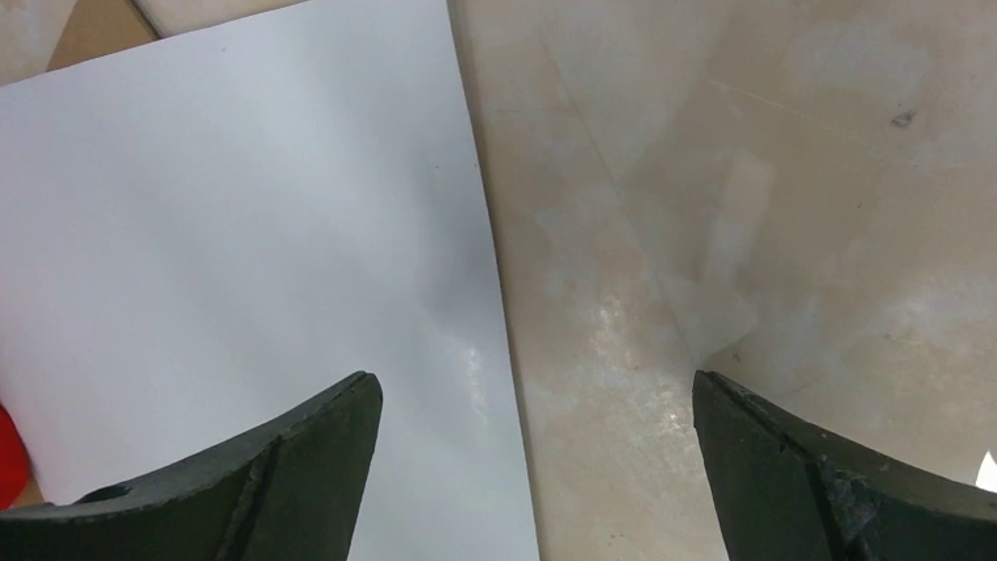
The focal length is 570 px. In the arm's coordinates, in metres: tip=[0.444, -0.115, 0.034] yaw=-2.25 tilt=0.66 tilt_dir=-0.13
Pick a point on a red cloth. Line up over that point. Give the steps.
Red cloth: at (0, 461)
Spot straight below the gripper: (562, 359)
Error right in the picture ≈ -0.298 m
Error up in the picture ≈ -0.098 m
Picture right, in the arm's axes = (cos(yaw), sin(yaw)) = (cos(-2.25), sin(-2.25)) = (-0.628, -0.778)
Picture up, in the arm's axes = (-sin(yaw), cos(yaw)) = (0.778, -0.628)
Move = error right × picture right + error up × picture up = -0.298 × (-0.628, -0.778) + (-0.098) × (0.778, -0.628) = (0.111, 0.293) m
Goal = tip + move = (0.444, -0.115) + (0.111, 0.293) = (0.555, 0.178) m
Length of the move = √(0.111² + 0.293²) = 0.313 m
Lined up before moving (within 0.02 m)? 0.313 ≥ 0.02, so no
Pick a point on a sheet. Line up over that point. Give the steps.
Sheet: at (232, 245)
Spot straight below the gripper: (562, 359)
Error right in the picture ≈ -0.121 m
Error up in the picture ≈ 0.026 m
Picture right, in the arm's axes = (cos(yaw), sin(yaw)) = (cos(-2.25), sin(-2.25)) = (-0.628, -0.778)
Picture up, in the arm's axes = (-sin(yaw), cos(yaw)) = (0.778, -0.628)
Move = error right × picture right + error up × picture up = -0.121 × (-0.628, -0.778) + 0.026 × (0.778, -0.628) = (0.096, 0.078) m
Goal = tip + move = (0.444, -0.115) + (0.096, 0.078) = (0.540, -0.037) m
Length of the move = √(0.096² + 0.078²) = 0.124 m
Lined up before moving (within 0.02 m)? 0.124 ≥ 0.02, so no
